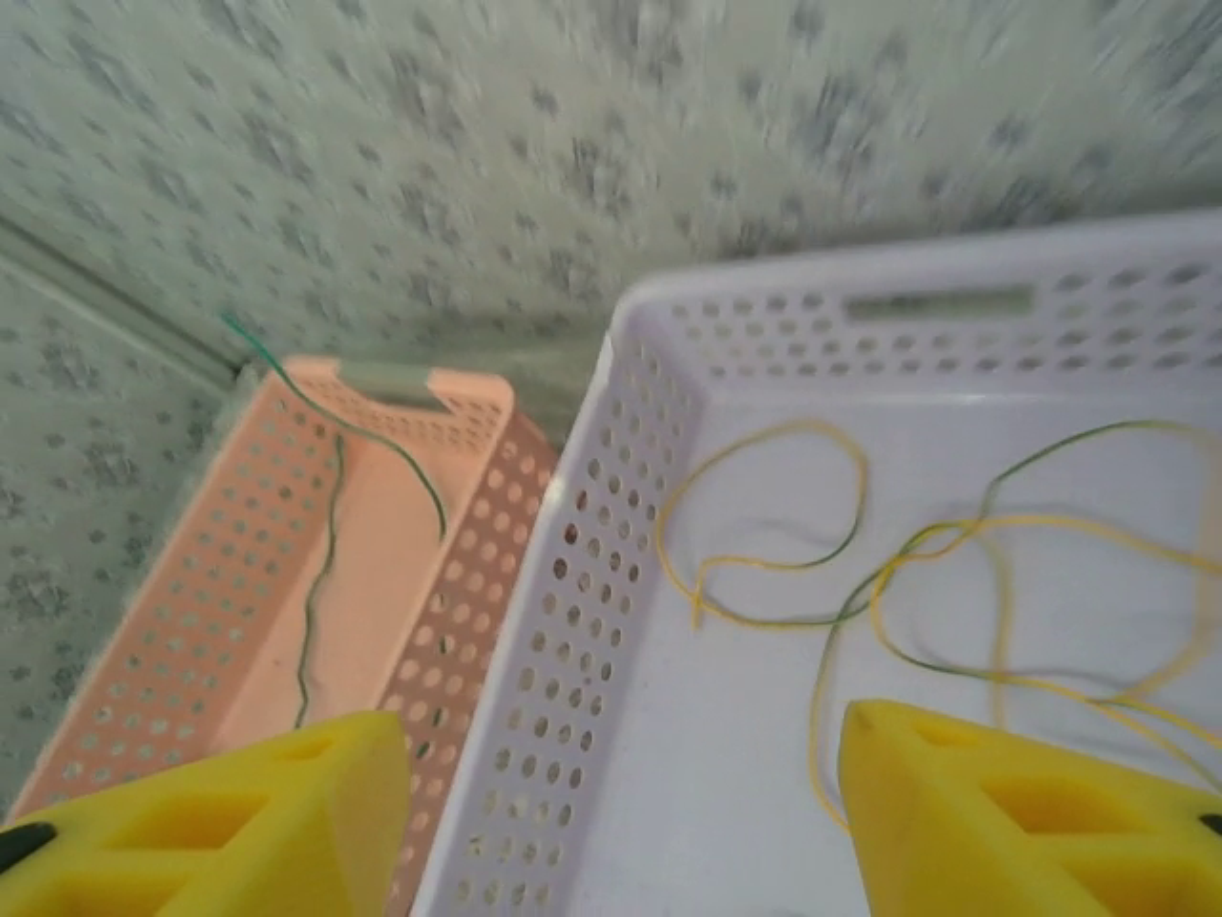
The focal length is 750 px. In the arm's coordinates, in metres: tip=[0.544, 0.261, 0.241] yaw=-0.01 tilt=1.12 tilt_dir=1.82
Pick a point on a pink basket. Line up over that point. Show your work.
Pink basket: at (193, 679)
Spot straight below the gripper: (925, 884)
Offset right in the picture ≈ -0.377 m
Offset up in the picture ≈ 0.123 m
Picture right, in the arm's axes = (cos(yaw), sin(yaw)) = (cos(-0.01), sin(-0.01)) = (1.000, -0.010)
Picture up, in the arm's axes = (-sin(yaw), cos(yaw)) = (0.010, 1.000)
Move = offset right × picture right + offset up × picture up = -0.377 × (1.000, -0.010) + 0.123 × (0.010, 1.000) = (-0.376, 0.127) m
New position = tip + move = (0.544, 0.261) + (-0.376, 0.127) = (0.168, 0.388) m
Length of the move = √((-0.376)² + 0.127²) = 0.397 m
Already lined up (within 0.02 m)? 0.397 ≥ 0.02, so no
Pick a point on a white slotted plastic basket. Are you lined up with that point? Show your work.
White slotted plastic basket: at (631, 782)
Spot straight below the gripper: (925, 884)
Offset right in the picture ≈ -0.107 m
Offset up in the picture ≈ 0.044 m
Picture right, in the arm's axes = (cos(yaw), sin(yaw)) = (cos(-0.01), sin(-0.01)) = (1.000, -0.010)
Picture up, in the arm's axes = (-sin(yaw), cos(yaw)) = (0.010, 1.000)
Move = offset right × picture right + offset up × picture up = -0.107 × (1.000, -0.010) + 0.044 × (0.010, 1.000) = (-0.107, 0.045) m
New position = tip + move = (0.544, 0.261) + (-0.107, 0.045) = (0.437, 0.306) m
Length of the move = √((-0.107)² + 0.045²) = 0.116 m
Lined up (within 0.02 m)? 0.116 ≥ 0.02, so no
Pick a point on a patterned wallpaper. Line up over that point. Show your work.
Patterned wallpaper: at (426, 180)
Spot straight below the gripper: (925, 884)
Offset right in the picture ≈ -0.151 m
Offset up in the picture ≈ 0.322 m
Picture right, in the arm's axes = (cos(yaw), sin(yaw)) = (cos(-0.01), sin(-0.01)) = (1.000, -0.010)
Picture up, in the arm's axes = (-sin(yaw), cos(yaw)) = (0.010, 1.000)
Move = offset right × picture right + offset up × picture up = -0.151 × (1.000, -0.010) + 0.322 × (0.010, 1.000) = (-0.148, 0.324) m
New position = tip + move = (0.544, 0.261) + (-0.148, 0.324) = (0.396, 0.585) m
Length of the move = √((-0.148)² + 0.324²) = 0.356 m
Already lined up (within 0.02 m)? 0.356 ≥ 0.02, so no
